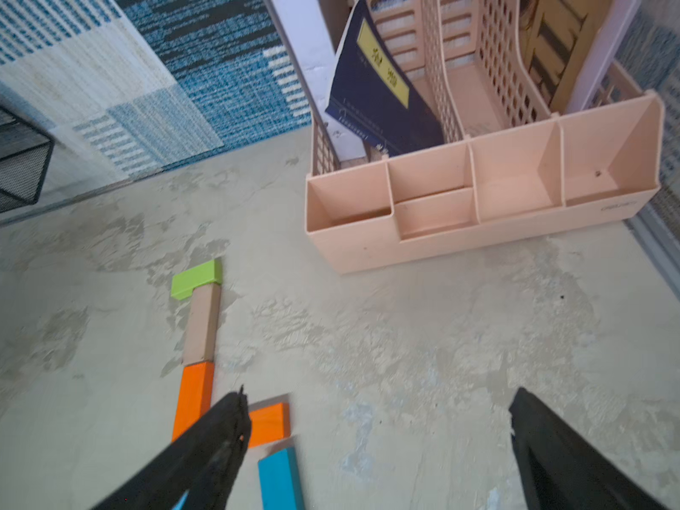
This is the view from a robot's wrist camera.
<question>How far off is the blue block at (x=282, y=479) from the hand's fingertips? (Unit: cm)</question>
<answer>22.0 cm.</answer>
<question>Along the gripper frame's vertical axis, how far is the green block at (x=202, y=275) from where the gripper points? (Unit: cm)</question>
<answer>Down: 10.2 cm.</answer>
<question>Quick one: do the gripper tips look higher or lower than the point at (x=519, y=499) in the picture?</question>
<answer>Higher.</answer>
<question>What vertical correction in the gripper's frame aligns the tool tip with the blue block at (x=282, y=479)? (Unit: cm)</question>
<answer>Down: 18.7 cm.</answer>
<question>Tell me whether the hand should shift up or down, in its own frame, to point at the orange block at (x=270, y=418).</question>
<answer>Down.</answer>
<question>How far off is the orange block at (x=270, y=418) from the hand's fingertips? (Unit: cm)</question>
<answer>22.9 cm.</answer>
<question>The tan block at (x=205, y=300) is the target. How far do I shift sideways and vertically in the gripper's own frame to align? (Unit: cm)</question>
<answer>Left: 21.6 cm and down: 11.9 cm.</answer>
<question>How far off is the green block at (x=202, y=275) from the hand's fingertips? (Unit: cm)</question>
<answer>35.9 cm.</answer>
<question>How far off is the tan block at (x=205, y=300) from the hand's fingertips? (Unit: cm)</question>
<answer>33.6 cm.</answer>
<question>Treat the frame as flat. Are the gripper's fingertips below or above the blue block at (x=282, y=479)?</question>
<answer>Above.</answer>
